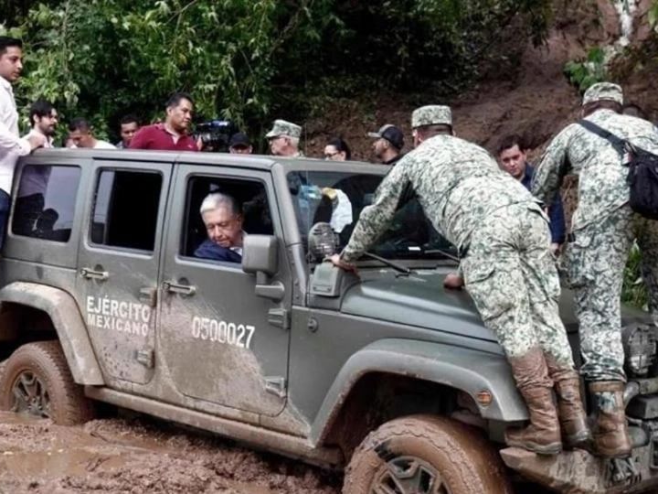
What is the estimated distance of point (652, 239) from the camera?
4.57 m

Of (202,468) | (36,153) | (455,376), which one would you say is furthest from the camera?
(36,153)

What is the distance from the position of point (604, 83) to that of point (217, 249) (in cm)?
205

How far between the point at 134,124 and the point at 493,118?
4321mm

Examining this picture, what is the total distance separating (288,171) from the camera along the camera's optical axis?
4.87 meters

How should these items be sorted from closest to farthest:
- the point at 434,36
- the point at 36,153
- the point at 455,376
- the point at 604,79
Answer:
the point at 455,376 < the point at 36,153 < the point at 604,79 < the point at 434,36

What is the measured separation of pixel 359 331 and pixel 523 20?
10376mm

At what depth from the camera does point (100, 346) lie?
221 inches

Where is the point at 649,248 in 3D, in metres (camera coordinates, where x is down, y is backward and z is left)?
(0.01, -4.62, -1.46)

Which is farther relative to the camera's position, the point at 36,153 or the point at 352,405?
the point at 36,153

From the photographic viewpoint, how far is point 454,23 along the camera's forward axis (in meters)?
12.7

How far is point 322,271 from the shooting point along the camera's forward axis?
4525 millimetres

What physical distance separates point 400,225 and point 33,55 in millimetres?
6908

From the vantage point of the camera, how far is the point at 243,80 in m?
11.1

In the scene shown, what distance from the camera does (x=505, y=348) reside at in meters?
3.92

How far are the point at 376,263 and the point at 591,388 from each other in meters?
1.20

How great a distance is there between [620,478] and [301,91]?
30.2 feet

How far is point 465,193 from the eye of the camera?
426cm

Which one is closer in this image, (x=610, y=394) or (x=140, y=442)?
(x=610, y=394)

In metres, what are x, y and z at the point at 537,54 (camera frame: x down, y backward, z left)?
(-2.49, -13.15, -2.70)

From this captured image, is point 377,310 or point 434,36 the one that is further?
point 434,36

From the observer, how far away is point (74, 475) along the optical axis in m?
5.06

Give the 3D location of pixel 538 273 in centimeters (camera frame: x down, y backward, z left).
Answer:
(11, -412, -85)
